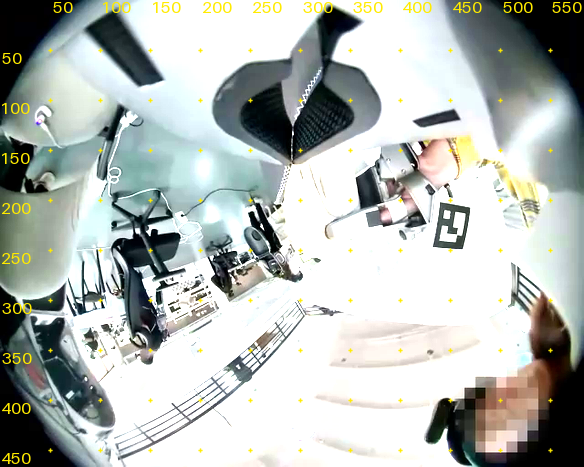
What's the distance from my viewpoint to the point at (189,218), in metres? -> 1.52 m
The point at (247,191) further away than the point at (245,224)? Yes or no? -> no
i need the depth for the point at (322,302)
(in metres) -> 2.59 m
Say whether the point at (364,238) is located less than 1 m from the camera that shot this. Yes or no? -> no
